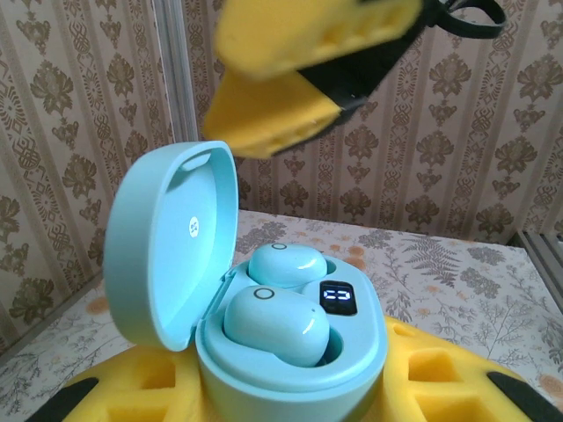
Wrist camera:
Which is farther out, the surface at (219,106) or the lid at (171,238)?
the surface at (219,106)
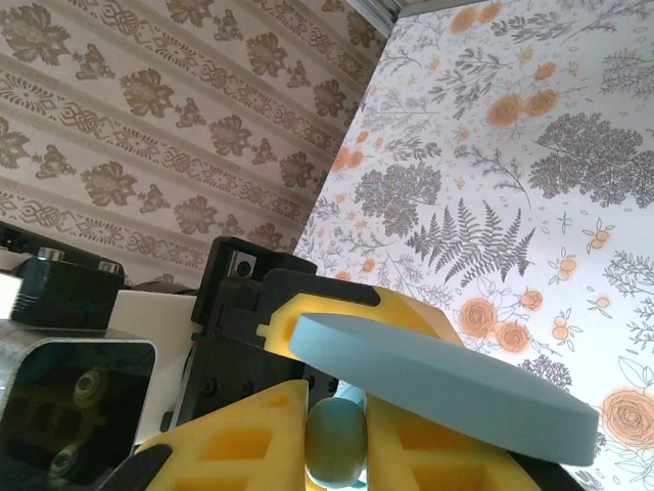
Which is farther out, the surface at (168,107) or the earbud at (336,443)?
the surface at (168,107)
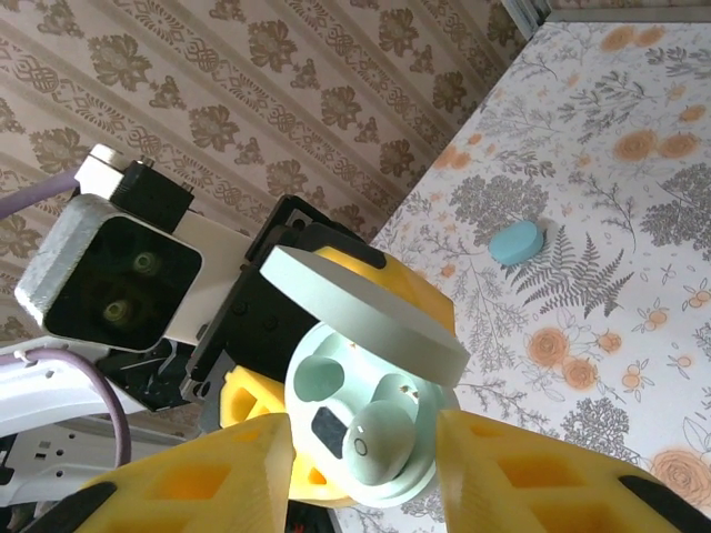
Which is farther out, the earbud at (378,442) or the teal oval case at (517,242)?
the teal oval case
